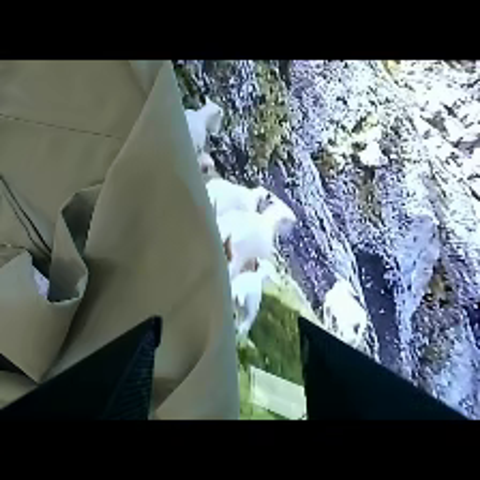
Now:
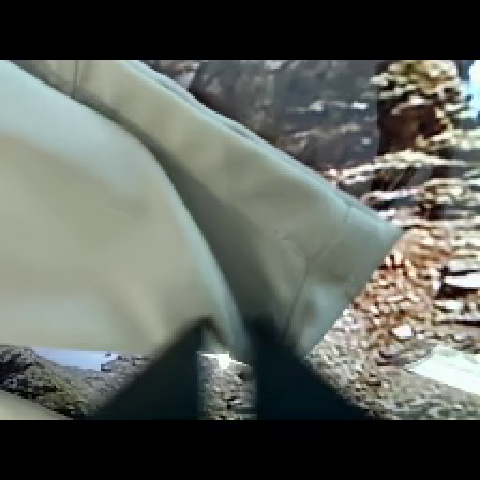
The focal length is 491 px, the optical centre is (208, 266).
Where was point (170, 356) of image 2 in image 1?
on the gripper
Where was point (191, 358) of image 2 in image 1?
on the gripper
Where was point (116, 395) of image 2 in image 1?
on the gripper
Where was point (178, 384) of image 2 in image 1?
on the gripper
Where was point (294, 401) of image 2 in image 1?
on the gripper
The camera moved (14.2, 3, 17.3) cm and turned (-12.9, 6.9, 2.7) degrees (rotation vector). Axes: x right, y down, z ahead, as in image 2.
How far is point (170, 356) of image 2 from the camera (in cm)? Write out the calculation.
In image 1: it moves with the camera, so can't triangulate
Estimated depth ≈ 13.1 cm
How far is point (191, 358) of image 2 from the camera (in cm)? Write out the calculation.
In image 1: it moves with the camera, so can't triangulate
Estimated depth ≈ 13.1 cm
